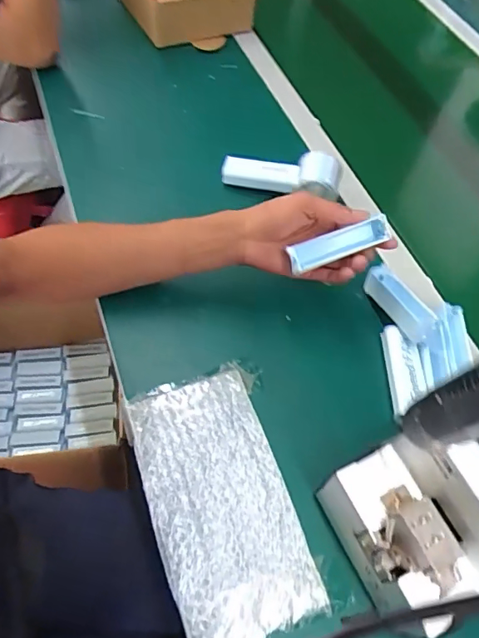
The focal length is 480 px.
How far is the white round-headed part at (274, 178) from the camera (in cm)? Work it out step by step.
Opposite edges: (223, 161), (341, 177)
True size ~ 15.7 cm
Apparent size = sqrt((341 - 223)**2 + (177 - 161)**2) = 119 px
Depth = focal length * true size / apparent size = 480 * 15.7 / 119 = 63.3 cm
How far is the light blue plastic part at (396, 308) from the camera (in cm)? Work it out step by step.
Opposite edges: (367, 272), (429, 333)
True size ~ 9.6 cm
Apparent size = sqrt((429 - 367)**2 + (333 - 272)**2) = 87 px
Depth = focal length * true size / apparent size = 480 * 9.6 / 87 = 53.0 cm
